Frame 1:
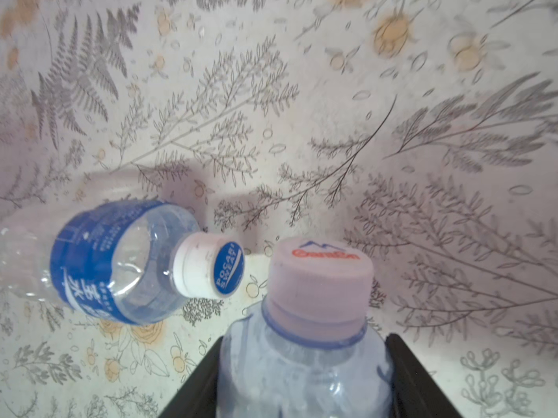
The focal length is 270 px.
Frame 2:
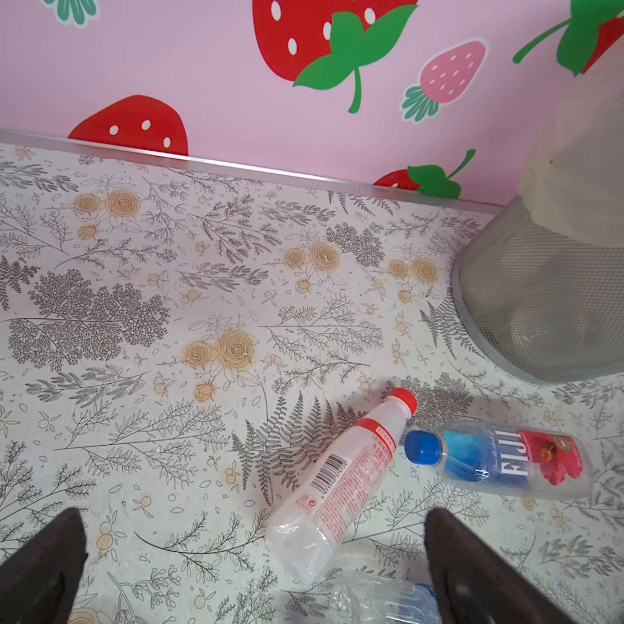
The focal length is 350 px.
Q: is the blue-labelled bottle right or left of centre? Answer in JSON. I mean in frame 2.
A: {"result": "right"}
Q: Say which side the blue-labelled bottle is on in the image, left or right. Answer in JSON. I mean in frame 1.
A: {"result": "left"}
